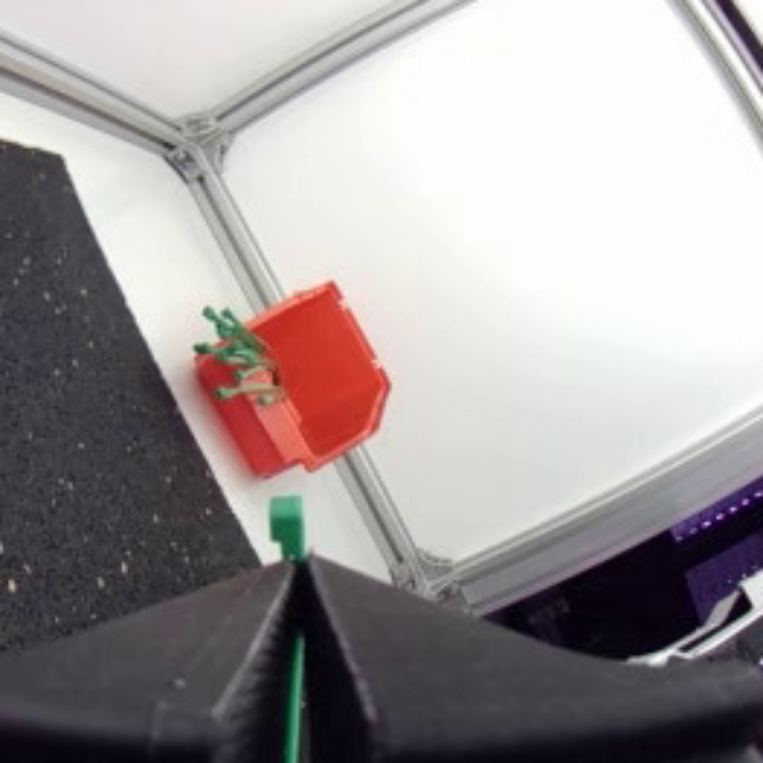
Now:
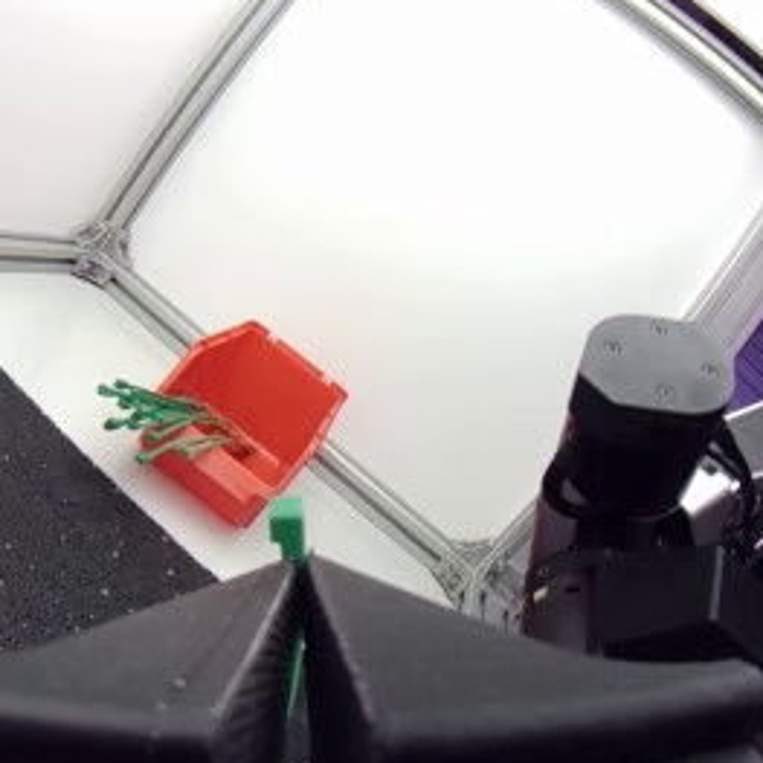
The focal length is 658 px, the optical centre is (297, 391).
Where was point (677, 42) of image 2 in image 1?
out of view
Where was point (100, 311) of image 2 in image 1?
[180, 207]
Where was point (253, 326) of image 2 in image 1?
[332, 287]
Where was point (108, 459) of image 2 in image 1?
[175, 374]
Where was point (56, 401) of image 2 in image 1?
[137, 296]
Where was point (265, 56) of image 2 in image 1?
[435, 35]
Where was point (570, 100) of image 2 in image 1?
[690, 208]
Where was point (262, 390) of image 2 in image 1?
[316, 353]
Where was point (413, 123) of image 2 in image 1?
[545, 162]
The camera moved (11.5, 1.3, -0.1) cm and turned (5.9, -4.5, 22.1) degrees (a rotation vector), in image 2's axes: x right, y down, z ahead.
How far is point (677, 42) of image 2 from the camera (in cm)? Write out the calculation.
Same point in image 1: out of view, so can't triangulate
Depth by eye ≈ 65.9 cm
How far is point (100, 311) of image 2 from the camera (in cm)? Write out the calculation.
Same point in image 1: (180, 207)
Lens distortion: too large to triangulate
Depth by eye ≈ 83.6 cm
